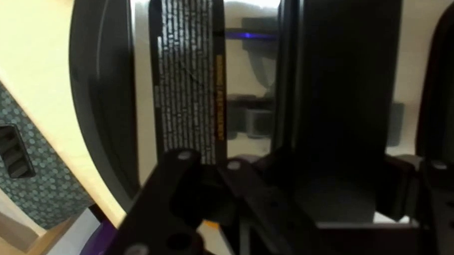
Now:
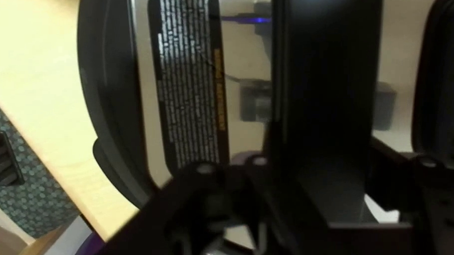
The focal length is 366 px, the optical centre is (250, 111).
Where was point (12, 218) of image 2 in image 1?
[23, 210]
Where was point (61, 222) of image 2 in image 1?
[71, 214]
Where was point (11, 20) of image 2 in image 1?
[25, 12]
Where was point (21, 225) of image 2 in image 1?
[32, 216]
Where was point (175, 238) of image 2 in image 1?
on the gripper
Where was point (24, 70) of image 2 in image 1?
[38, 62]
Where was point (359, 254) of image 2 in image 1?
on the gripper
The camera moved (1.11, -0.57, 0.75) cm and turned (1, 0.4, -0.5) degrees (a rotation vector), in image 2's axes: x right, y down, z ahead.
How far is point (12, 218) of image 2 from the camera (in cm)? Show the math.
Same point in image 1: (23, 210)
Lens distortion: small
Without the rotation = (23, 210) rotated by (-1, -0.4, 0.5) degrees = (17, 215)
Parallax in x = 17 − 12 = 5 px, too small to triangulate
Depth ≈ 100.0 cm
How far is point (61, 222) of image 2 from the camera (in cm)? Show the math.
Same point in image 1: (71, 214)
Lens distortion: small
Without the rotation = (71, 214) rotated by (-1, -0.4, 0.5) degrees = (66, 220)
Parallax in x = 66 − 61 = 5 px, too small to triangulate
Depth ≈ 102.9 cm
